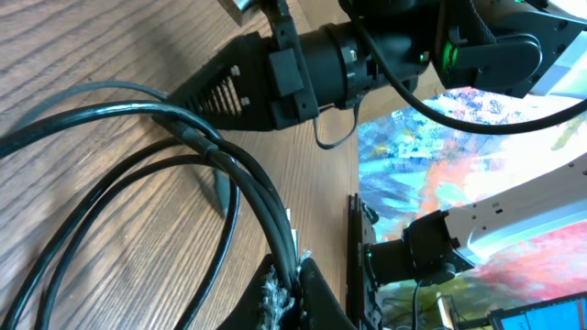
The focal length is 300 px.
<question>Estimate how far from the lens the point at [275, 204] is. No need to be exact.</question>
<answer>Around 9 cm</answer>
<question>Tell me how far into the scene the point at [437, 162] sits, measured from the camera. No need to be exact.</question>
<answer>Around 102 cm</answer>
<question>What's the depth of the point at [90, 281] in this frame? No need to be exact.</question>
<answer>Around 16 cm</answer>
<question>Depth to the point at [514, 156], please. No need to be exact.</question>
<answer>Around 96 cm</answer>
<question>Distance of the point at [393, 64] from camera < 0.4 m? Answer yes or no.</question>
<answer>Yes</answer>
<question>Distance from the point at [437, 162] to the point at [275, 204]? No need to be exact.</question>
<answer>Around 106 cm</answer>
